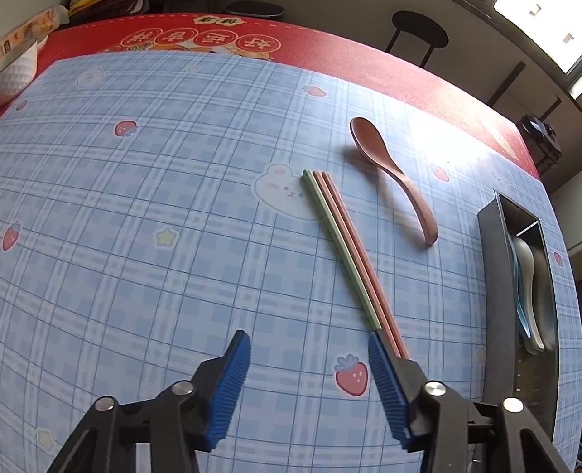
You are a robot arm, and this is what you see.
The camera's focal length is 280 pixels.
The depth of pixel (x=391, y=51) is 38.3 in.
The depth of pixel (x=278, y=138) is 10.3 in.
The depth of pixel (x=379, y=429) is 6.0 in.
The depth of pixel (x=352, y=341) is 7.2 in.
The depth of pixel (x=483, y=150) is 14.2 in.
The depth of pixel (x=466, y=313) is 8.3 in.
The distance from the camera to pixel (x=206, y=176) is 8.8 in.
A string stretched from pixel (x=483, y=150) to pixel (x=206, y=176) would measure 16.3 in.
